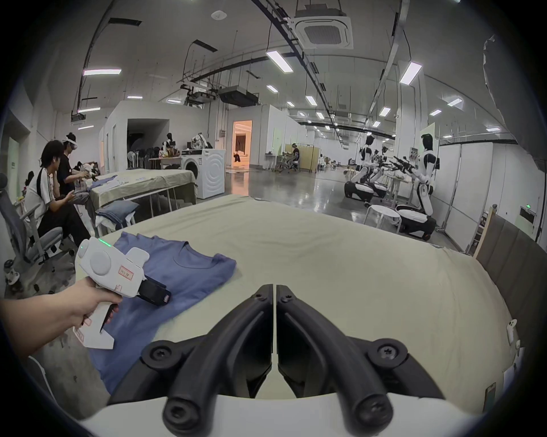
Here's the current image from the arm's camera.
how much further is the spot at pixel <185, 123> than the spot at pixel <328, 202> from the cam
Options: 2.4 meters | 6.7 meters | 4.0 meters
2.4 meters
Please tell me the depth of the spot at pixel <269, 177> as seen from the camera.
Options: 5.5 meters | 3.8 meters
5.5 meters
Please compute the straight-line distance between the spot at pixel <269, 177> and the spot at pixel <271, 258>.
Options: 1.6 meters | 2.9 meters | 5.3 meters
5.3 meters
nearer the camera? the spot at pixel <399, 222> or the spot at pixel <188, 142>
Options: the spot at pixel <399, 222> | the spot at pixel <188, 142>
the spot at pixel <399, 222>
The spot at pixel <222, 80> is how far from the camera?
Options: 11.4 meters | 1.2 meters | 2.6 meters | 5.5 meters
5.5 meters
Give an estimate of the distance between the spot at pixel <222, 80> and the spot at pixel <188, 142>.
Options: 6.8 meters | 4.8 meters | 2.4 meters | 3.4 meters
3.4 meters
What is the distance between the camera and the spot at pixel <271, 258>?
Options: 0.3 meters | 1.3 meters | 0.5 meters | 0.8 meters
0.5 meters
